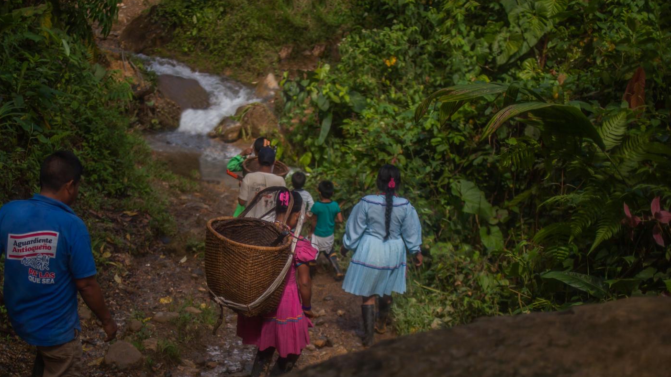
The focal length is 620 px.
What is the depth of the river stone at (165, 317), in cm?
595.7
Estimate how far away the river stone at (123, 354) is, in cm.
499.2
